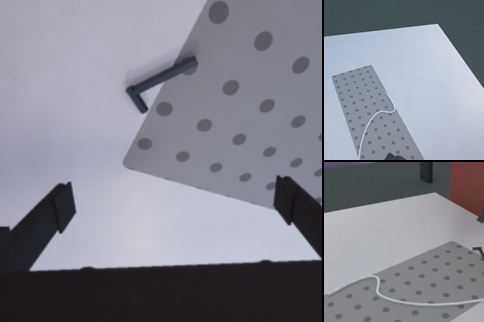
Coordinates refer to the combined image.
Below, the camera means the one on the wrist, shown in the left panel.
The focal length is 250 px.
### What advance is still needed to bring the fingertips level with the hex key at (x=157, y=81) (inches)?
The hex key at (x=157, y=81) is 3.9 in ahead.

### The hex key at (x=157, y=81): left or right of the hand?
The answer is left.

